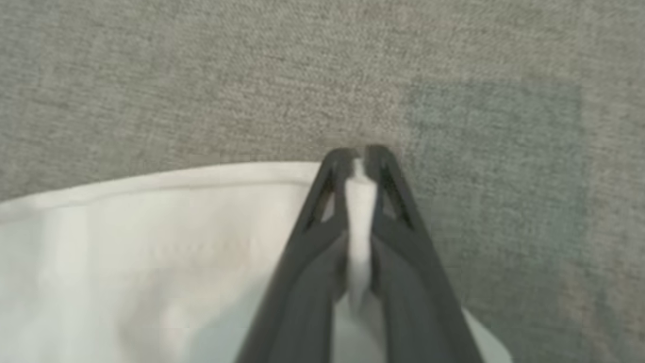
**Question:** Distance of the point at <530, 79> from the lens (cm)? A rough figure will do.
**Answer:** Around 10 cm

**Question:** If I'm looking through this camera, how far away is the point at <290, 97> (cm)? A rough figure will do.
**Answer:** Around 11 cm

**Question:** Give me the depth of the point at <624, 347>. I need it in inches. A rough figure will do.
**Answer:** Around 4 in

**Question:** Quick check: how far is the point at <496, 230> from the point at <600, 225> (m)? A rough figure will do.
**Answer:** Around 0.02 m

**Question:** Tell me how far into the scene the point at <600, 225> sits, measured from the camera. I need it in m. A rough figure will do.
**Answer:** Around 0.10 m

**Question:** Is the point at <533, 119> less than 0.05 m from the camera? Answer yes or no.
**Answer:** No

